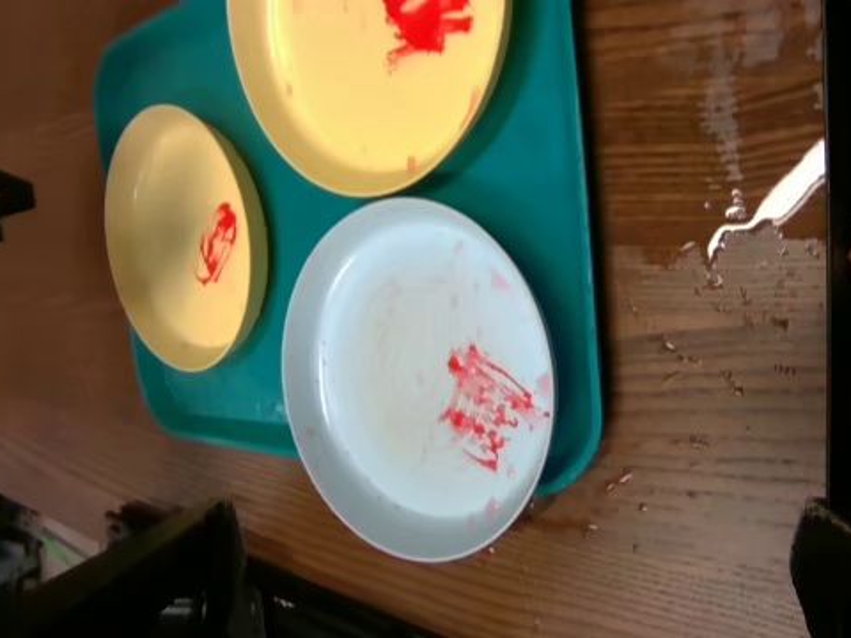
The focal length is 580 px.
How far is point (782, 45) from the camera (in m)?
0.218
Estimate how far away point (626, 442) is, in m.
0.269
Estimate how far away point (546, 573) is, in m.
0.302
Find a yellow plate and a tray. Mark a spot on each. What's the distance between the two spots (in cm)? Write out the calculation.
Yellow plate: at (187, 236), depth ~ 42.8 cm
Tray: at (509, 179), depth ~ 28.3 cm
Difference in the image plane ~ 24.3 cm
Depth difference = 42.8 - 28.3 = 14.5 cm
Distance = sqrt(difference in the image plane**2 + depth difference**2) = sqrt(24.3**2 + 14.5**2) = 28.3 cm
